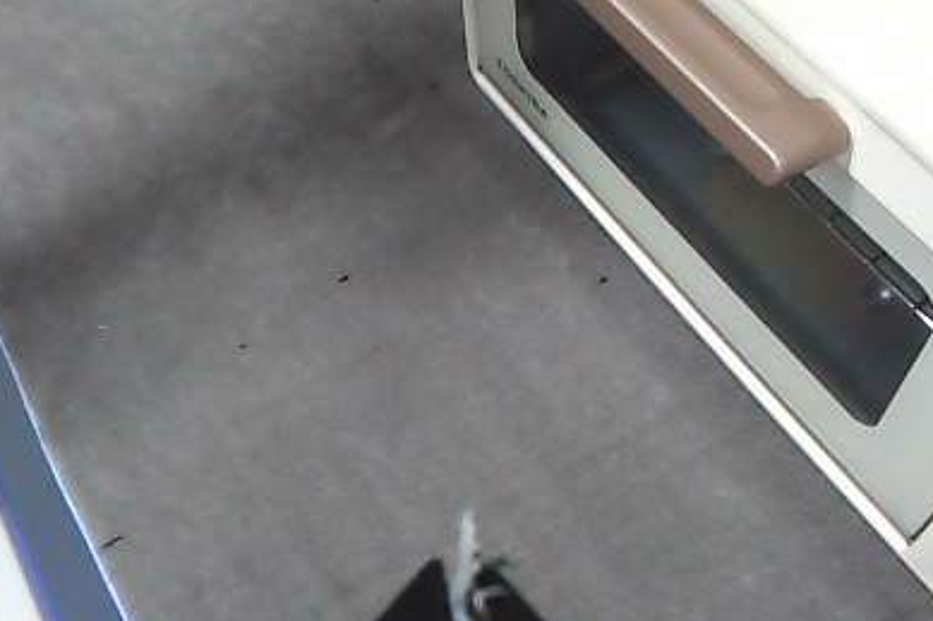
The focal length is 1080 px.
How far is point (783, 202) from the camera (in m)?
0.35
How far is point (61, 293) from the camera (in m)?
0.52
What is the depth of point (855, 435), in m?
0.39
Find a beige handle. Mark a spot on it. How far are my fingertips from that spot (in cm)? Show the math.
Where the fingertips would meet: at (461, 586), depth ≈ 13.4 cm
Beige handle: at (675, 32), depth ≈ 31.2 cm
Ahead = object depth - fingertip depth = 31.2 - 13.4 = 17.8 cm
Right of the fingertips ≈ 6.1 cm
Down from the fingertips ≈ -12.6 cm
Total distance = √(ahead² + right² + down²) = √(17.8² + 6.1² + (-12.6)²) = 22.6 cm
